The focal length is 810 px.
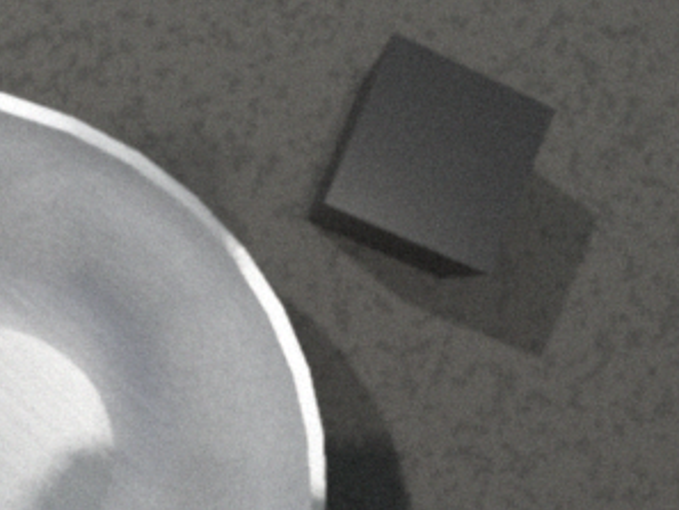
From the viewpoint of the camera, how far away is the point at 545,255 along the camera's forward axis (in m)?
0.244

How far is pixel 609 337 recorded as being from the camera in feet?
0.807

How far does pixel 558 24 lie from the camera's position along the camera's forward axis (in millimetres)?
249

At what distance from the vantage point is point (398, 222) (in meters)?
0.193

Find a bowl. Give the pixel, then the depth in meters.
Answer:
[10, 433], 0.215 meters

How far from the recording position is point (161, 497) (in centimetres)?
21.8

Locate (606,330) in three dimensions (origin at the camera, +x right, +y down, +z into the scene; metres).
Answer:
(0.082, 0.023, 0.246)

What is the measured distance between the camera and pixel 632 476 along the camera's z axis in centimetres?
24.5

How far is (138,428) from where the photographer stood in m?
0.219

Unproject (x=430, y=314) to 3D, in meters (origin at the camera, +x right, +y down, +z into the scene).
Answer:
(0.027, 0.018, 0.238)

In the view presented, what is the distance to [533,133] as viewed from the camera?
0.654ft

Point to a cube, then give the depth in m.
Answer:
[430,163], 0.195 m

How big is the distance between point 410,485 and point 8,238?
131 mm

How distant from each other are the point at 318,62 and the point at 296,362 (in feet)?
0.319
